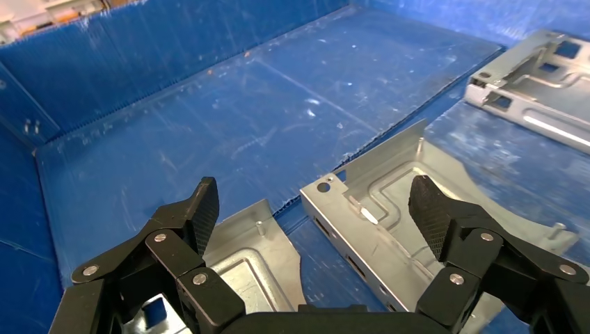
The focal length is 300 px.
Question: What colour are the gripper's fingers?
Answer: The gripper's fingers are black.

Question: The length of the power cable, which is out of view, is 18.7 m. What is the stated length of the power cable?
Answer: The stated length of the power cable is 18.7 m.

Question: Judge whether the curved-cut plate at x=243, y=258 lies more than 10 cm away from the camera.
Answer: Yep.

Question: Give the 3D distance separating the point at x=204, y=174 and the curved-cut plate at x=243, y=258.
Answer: 9.7 cm.

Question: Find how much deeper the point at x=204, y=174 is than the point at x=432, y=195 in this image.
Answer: 12.8 cm.

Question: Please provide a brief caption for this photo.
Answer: Gripper above metal brackets in a bin

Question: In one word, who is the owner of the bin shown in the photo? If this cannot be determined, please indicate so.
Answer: Indeterminable

